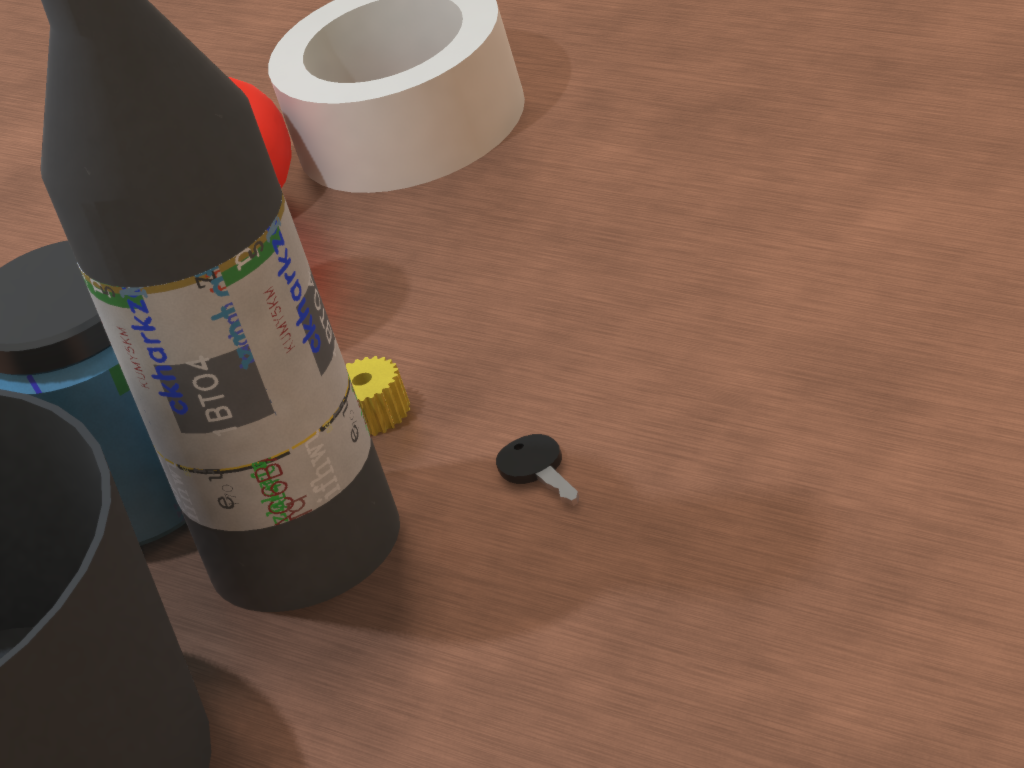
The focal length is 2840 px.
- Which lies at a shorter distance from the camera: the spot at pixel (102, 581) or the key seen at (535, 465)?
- The spot at pixel (102, 581).
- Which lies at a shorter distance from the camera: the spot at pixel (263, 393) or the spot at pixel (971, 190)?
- The spot at pixel (263, 393).
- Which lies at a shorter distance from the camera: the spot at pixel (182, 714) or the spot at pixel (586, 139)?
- The spot at pixel (182, 714).
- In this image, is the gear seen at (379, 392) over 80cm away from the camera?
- Yes.
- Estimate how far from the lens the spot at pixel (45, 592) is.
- About 106.6cm.
